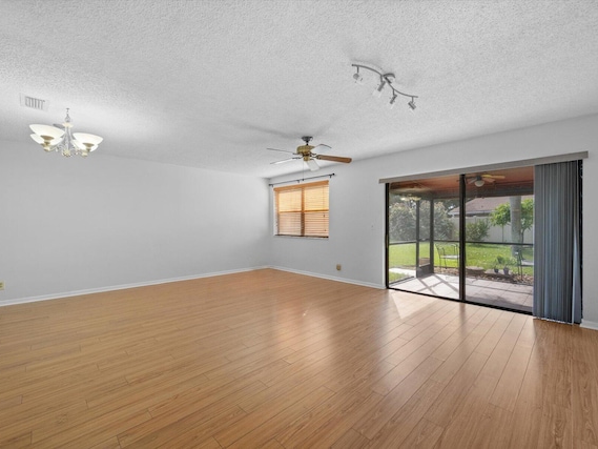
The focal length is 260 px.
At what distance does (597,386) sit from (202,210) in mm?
6170

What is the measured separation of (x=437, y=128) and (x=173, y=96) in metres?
3.29

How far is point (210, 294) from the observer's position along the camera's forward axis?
4.53 metres

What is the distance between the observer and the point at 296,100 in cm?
274

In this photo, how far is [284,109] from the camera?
116 inches

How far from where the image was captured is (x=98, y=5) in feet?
4.92

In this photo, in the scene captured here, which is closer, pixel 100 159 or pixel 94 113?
pixel 94 113

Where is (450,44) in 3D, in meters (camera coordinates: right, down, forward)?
(1.07, -1.28, 1.94)

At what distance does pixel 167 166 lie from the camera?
546 centimetres

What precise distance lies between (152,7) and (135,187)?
4276 millimetres

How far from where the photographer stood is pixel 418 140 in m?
4.17

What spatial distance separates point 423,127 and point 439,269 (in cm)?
256

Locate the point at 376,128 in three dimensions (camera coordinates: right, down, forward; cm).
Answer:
(104, -129, 364)

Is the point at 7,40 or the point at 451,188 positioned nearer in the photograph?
the point at 7,40

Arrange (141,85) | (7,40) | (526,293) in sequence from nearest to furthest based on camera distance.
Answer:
(7,40)
(141,85)
(526,293)

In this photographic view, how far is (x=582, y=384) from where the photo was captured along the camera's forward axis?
2113mm

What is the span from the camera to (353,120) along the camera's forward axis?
333cm

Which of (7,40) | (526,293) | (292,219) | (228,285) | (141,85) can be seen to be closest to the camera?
(7,40)

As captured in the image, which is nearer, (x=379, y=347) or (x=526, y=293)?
(x=379, y=347)

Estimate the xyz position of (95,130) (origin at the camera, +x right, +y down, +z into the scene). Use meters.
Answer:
(-2.81, -1.28, 3.50)

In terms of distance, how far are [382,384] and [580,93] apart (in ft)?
11.0

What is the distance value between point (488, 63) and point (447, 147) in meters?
2.29

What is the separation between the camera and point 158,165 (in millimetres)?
5326
